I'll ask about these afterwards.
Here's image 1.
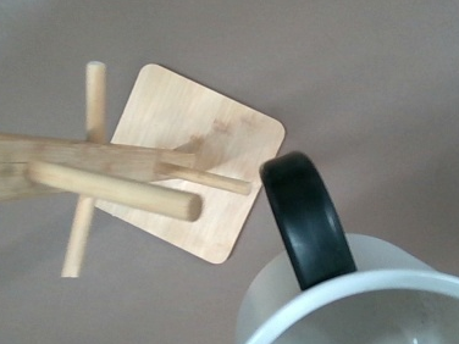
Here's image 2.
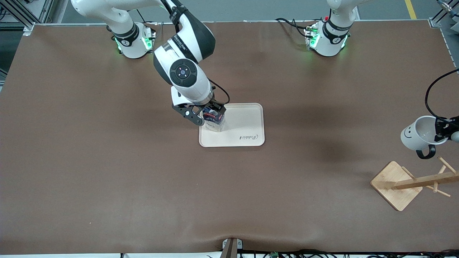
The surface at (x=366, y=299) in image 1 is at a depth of 17.3cm.
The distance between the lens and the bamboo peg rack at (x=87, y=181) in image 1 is 18.0cm.
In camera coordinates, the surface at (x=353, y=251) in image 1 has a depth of 13.2cm.
